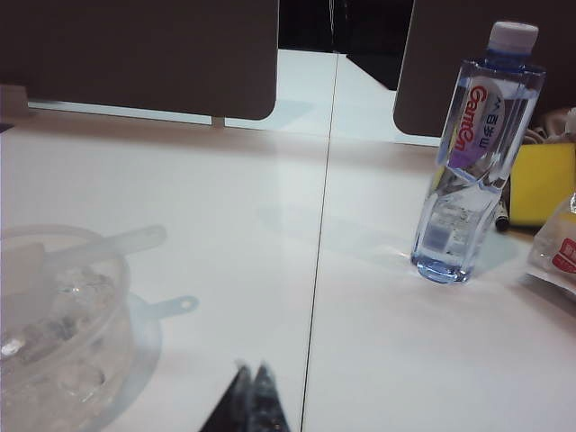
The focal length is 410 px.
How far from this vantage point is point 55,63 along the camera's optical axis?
2.239ft

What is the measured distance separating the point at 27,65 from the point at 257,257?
57.1 cm

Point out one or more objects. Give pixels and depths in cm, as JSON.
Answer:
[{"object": "plastic tub", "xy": [53, 325], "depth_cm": 30.1}]

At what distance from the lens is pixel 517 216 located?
491mm

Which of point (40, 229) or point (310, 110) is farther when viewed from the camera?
point (310, 110)

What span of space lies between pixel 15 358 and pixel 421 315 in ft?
1.040

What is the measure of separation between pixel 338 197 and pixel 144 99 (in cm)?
39.2

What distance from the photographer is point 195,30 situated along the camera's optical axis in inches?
24.78

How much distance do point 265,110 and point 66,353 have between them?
526 millimetres

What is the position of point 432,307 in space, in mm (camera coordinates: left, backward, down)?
(-128, -379, 86)

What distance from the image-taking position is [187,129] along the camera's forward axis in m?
0.704

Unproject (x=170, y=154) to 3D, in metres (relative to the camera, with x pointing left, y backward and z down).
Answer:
(0.185, -0.618, -0.091)

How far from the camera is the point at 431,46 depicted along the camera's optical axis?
602 millimetres

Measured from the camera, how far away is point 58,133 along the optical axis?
65.6cm

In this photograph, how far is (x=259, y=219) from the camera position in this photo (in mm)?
485

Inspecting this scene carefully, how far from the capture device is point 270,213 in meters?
0.496

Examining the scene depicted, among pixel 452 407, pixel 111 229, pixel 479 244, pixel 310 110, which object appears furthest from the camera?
pixel 310 110

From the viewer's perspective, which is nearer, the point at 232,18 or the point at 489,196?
the point at 489,196
